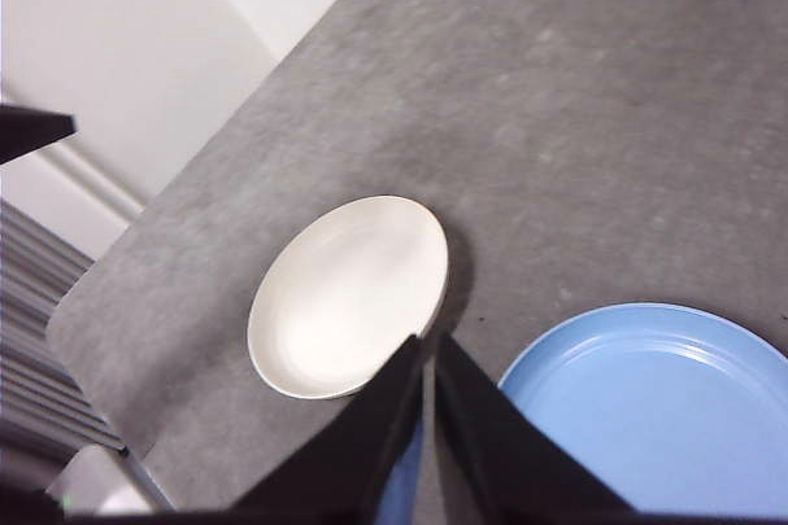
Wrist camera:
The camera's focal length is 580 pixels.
Give the distance from the end effector fingertips to the blue plate seen at <679, 407>. I need it in centimeters.
=> around 29.1 centimeters
Is the white plate seen at <356, 284> leftward or rightward of the gripper?
=> left
What is the remaining forward travel for the fingers to reach the white plate seen at <356, 284>? I need it in centimeters.
=> around 37.2 centimeters
